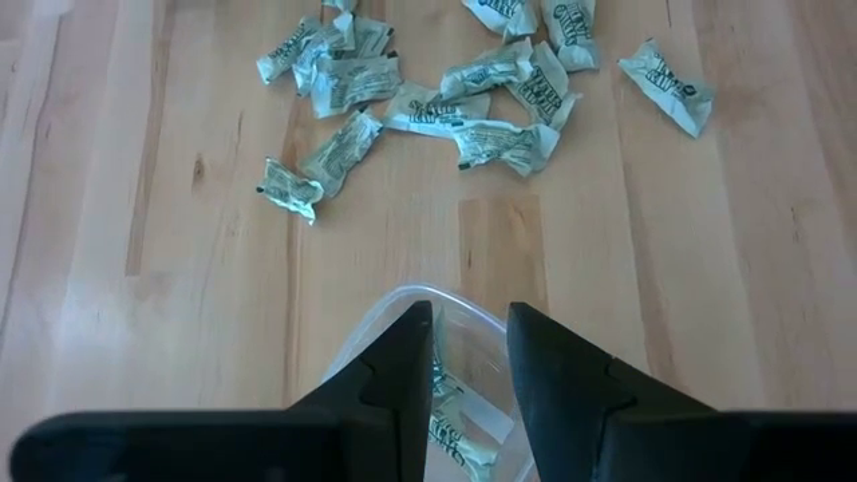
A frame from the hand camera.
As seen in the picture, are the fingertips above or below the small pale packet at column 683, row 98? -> Below
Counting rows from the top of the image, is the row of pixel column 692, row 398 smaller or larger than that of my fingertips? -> Larger
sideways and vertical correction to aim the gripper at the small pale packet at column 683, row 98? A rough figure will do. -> Right: 12 cm, then up: 5 cm
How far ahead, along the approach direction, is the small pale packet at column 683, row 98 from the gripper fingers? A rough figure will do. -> 13 cm
